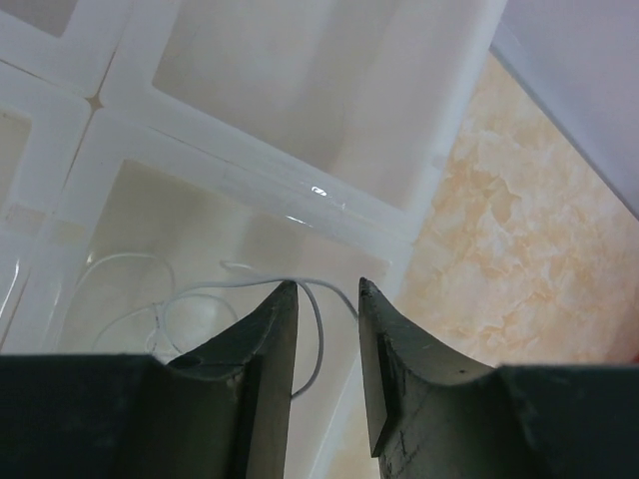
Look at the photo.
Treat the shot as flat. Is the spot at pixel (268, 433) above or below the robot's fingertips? Below.
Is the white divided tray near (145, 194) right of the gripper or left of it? Left.
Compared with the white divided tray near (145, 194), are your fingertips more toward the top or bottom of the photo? Bottom.
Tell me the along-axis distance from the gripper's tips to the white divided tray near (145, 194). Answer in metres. 0.050m.
